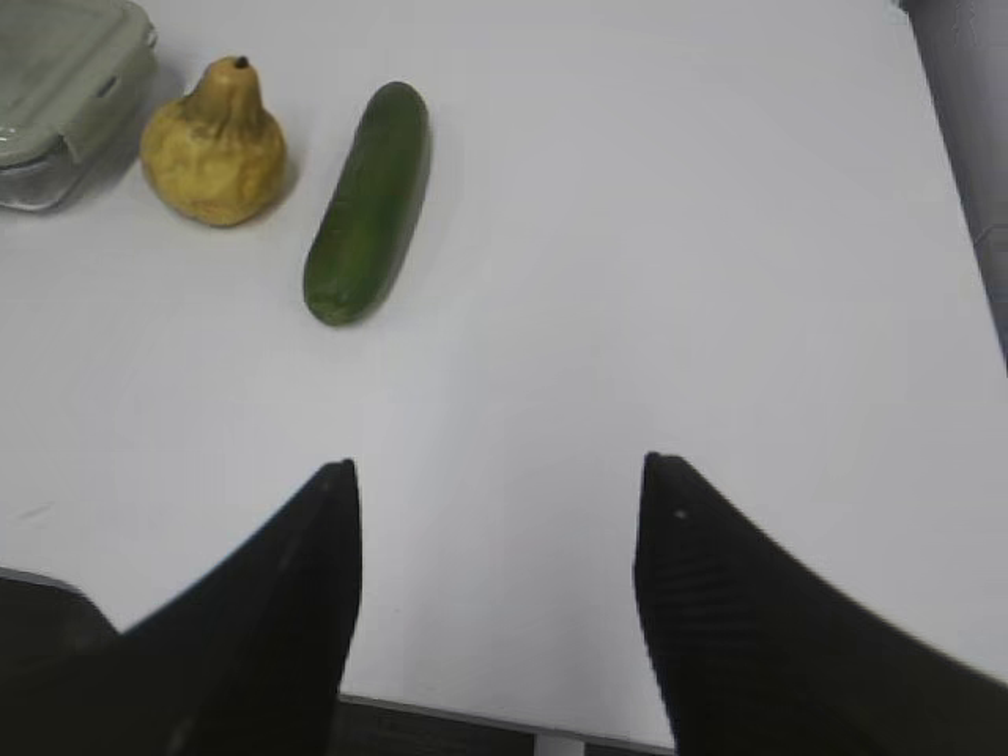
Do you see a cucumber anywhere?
yes
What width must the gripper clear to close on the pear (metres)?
about 0.071 m
